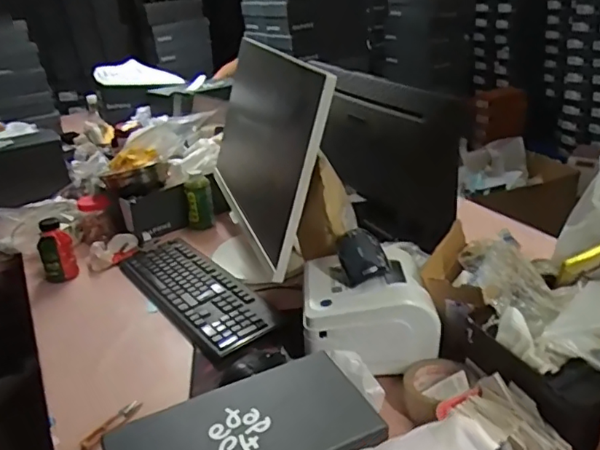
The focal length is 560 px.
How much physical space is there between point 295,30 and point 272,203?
33.89 inches

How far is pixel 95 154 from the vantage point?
57.85 inches

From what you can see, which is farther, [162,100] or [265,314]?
[162,100]

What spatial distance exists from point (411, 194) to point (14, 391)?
3.258 feet

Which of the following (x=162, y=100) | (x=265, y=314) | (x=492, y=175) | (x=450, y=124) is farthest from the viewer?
(x=492, y=175)

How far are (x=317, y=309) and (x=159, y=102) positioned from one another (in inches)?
42.63

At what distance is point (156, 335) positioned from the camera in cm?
97.0

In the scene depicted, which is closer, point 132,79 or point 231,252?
point 231,252

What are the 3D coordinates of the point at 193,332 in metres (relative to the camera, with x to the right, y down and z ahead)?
(-0.181, 0.182, 0.943)

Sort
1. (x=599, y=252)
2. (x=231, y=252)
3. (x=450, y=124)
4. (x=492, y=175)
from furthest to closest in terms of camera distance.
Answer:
(x=492, y=175)
(x=231, y=252)
(x=450, y=124)
(x=599, y=252)

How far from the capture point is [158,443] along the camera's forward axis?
613mm

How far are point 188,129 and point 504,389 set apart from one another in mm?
898

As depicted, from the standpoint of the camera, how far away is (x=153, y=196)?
1.262 metres

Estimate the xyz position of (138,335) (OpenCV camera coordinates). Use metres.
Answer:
(-0.283, 0.193, 0.975)

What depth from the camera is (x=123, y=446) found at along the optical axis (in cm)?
60.7

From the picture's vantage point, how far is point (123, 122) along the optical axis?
5.117 ft

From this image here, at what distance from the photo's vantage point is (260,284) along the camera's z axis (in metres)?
1.084

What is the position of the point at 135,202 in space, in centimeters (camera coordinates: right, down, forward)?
(-36.4, -5.1, 123.4)

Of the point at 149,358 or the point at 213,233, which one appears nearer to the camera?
the point at 149,358

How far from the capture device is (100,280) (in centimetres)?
114.2

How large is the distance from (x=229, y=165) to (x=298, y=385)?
79.8 centimetres

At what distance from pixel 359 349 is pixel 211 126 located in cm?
80.0

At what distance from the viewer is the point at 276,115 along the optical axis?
1.109 metres
